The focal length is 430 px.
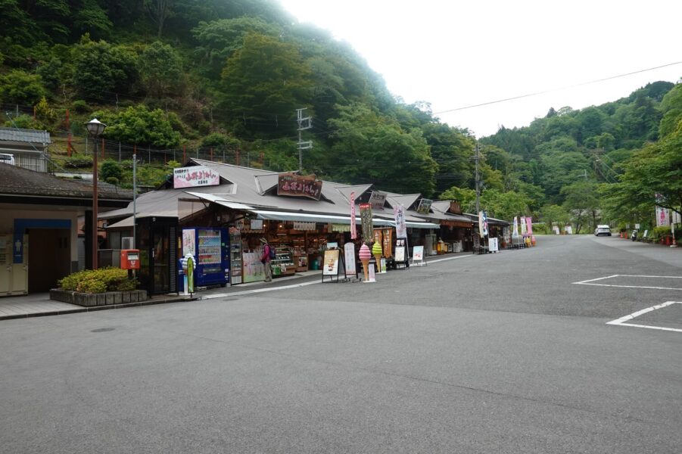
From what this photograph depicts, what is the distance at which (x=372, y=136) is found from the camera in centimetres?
4850

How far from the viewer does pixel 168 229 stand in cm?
1456

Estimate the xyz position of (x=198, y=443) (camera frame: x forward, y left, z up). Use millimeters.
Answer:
(3324, 1109, -1685)

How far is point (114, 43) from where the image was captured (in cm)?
5203

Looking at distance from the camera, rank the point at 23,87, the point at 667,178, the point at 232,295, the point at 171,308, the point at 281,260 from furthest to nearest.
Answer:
1. the point at 23,87
2. the point at 667,178
3. the point at 281,260
4. the point at 232,295
5. the point at 171,308

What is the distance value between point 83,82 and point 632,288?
4779 centimetres

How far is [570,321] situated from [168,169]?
33.2 metres

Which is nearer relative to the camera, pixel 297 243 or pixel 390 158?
pixel 297 243

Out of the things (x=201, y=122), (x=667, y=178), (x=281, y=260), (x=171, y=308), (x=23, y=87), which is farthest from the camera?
(x=201, y=122)

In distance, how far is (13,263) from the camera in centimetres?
1427

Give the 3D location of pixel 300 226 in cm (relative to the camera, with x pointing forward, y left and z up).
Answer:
(2133, 204, 2)

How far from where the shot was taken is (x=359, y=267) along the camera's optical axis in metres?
22.6

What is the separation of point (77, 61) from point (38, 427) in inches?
1923

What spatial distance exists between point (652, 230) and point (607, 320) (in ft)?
139

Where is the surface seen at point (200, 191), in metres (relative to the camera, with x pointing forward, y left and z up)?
(21.19, 7.00, 1.79)

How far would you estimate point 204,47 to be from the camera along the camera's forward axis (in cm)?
5619

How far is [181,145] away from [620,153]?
7284 centimetres

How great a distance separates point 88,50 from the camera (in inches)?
1709

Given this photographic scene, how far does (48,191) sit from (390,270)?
15.1 metres

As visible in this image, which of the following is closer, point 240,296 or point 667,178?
point 240,296

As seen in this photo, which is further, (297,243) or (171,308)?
(297,243)

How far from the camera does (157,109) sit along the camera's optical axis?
4012 centimetres

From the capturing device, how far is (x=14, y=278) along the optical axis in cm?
1430
